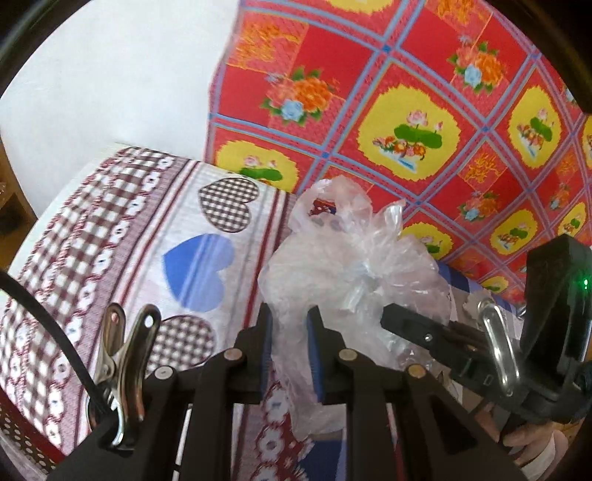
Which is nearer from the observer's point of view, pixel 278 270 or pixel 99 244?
pixel 278 270

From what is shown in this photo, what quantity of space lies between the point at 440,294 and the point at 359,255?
0.064m

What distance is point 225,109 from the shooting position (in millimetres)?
214

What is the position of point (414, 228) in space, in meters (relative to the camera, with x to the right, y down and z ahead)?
(0.199, -0.039, 0.313)

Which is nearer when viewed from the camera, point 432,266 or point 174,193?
point 432,266

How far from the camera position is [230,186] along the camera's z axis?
27.1 centimetres

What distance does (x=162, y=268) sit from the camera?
0.646 ft

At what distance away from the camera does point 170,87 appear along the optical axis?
0.196 metres

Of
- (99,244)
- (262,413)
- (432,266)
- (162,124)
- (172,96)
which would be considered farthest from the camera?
(162,124)

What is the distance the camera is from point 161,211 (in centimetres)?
22.6

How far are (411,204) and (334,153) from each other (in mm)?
133

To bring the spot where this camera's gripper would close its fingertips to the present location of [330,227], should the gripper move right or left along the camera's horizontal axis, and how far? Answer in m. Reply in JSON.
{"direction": "right", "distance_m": 0.026}

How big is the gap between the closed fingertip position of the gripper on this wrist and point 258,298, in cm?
8.9

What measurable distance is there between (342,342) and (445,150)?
25.2 cm

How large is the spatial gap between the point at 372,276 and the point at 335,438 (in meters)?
0.164

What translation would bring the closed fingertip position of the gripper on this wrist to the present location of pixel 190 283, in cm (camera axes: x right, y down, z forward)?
(-9.1, -0.6, 6.9)

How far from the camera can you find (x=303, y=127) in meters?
0.224

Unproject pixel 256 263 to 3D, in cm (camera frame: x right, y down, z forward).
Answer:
(-3.1, 1.1, 23.4)

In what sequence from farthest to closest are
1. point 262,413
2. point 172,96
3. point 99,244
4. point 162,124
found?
point 162,124 > point 172,96 > point 99,244 > point 262,413

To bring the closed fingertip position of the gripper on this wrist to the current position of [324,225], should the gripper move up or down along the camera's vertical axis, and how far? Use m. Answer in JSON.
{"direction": "up", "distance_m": 0.051}

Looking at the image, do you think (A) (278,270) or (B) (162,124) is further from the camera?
(B) (162,124)

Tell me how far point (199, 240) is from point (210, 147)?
13.3 centimetres

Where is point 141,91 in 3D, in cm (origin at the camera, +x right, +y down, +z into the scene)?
(-19.4, -21.4, 19.7)

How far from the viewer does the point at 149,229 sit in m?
0.211

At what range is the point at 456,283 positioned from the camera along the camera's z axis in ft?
1.096

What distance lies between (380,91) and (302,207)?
6.23 inches

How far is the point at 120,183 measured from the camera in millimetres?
222
